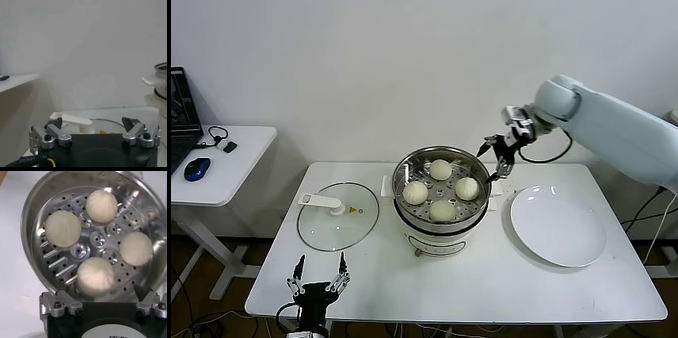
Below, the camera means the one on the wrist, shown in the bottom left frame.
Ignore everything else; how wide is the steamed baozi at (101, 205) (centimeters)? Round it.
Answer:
7
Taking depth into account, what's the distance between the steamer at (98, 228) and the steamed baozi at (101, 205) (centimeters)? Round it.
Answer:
5
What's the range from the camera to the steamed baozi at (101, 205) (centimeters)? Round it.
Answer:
34
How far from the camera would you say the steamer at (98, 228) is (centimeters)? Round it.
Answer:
37
